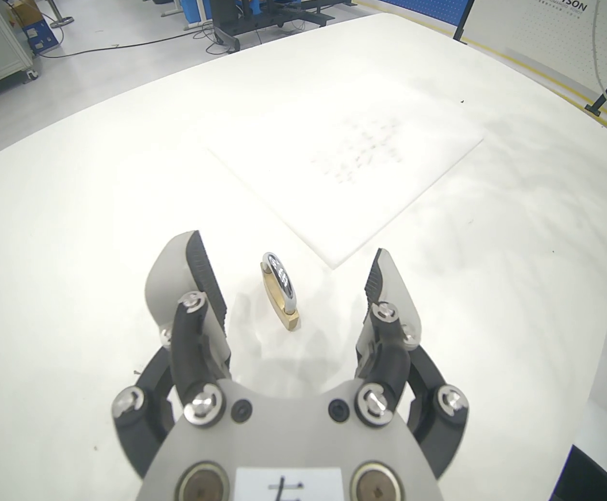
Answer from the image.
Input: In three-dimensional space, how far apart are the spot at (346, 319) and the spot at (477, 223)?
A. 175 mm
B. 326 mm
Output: A
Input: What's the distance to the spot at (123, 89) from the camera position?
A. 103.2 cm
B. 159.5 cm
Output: B
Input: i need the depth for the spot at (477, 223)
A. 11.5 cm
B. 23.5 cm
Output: B
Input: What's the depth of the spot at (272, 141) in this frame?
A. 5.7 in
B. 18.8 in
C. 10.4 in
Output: C
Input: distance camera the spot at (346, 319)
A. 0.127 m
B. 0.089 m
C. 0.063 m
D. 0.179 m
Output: D
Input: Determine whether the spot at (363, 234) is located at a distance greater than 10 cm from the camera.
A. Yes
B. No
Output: A
